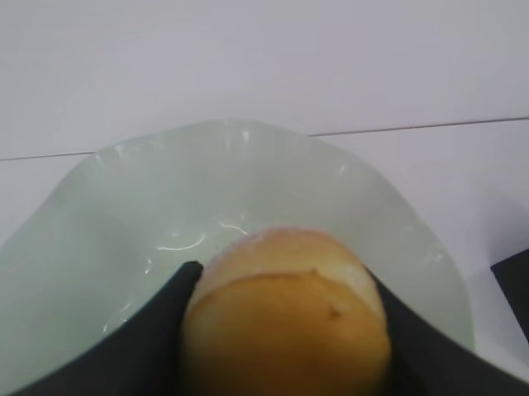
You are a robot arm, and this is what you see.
how far left-right is the bread @ (285, 319) relative to the hand
(in m) Return JSON. Use signs: + is left.
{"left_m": -0.002}
